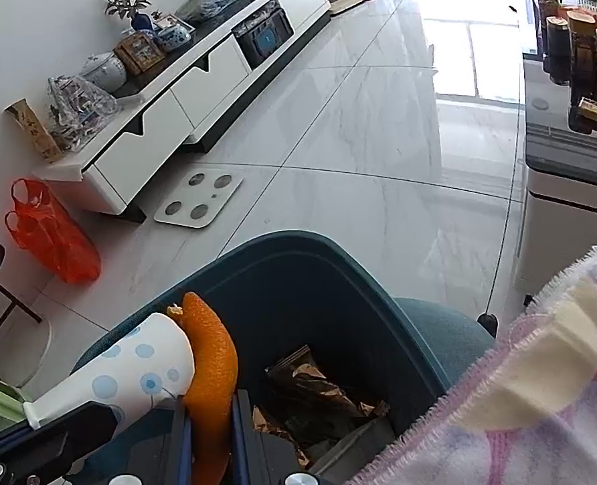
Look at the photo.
**Is point (29, 82) nearer to the camera than point (138, 53), or the other way round?**
point (29, 82)

**What's the depth of point (183, 449) in this frame (m)? Just the number.**
0.08

**Tell me how far into the scene point (519, 52) sits, measured from the camera. Use m. Just the number.**
1.67

**Compare the depth of point (215, 223) and point (314, 243). Which is farther?**
point (215, 223)

